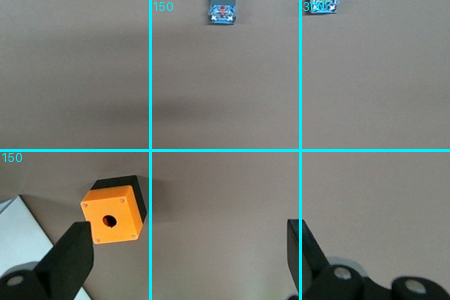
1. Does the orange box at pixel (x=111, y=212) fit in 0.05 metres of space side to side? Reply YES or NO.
NO
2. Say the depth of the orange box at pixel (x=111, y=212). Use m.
0.493 metres
